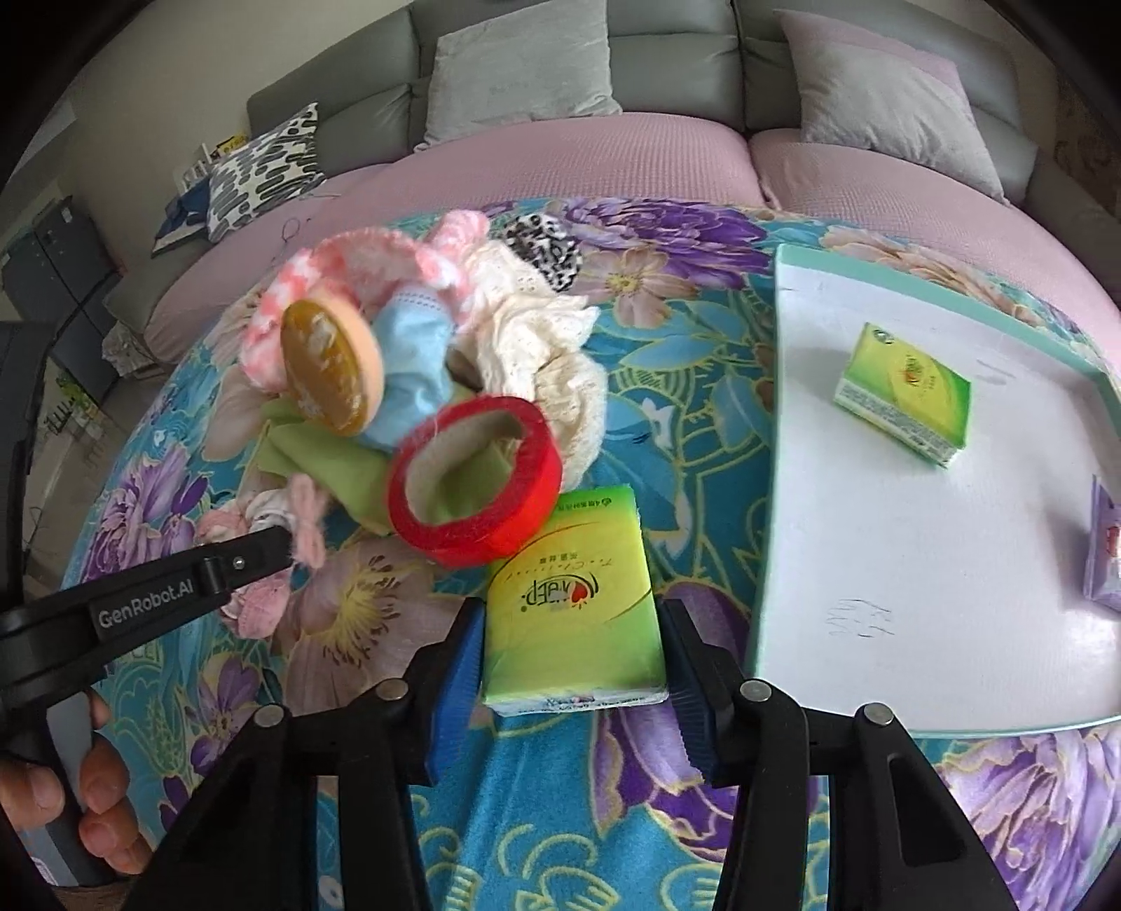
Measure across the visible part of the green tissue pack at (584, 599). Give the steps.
True size ≈ 4.5 cm
Opposite edges: (486, 610), (651, 593)
Size in pixels = √((651 - 486)² + (610 - 593)²) = 166 px
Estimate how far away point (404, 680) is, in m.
0.083
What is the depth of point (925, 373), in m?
0.137
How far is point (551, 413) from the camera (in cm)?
17.2
